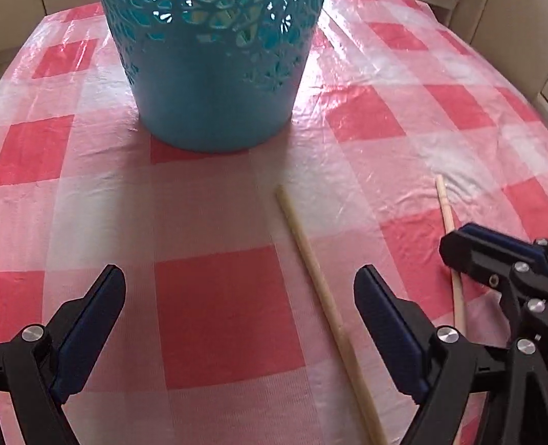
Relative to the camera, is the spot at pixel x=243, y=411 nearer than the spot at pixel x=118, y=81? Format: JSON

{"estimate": true}

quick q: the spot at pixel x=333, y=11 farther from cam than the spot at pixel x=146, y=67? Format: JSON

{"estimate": true}

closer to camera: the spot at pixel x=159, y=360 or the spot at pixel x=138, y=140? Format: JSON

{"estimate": "spot at pixel x=159, y=360"}

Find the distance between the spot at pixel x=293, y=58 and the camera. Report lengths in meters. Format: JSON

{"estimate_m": 0.133}

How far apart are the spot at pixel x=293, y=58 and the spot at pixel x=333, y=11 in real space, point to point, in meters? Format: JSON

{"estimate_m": 0.222}

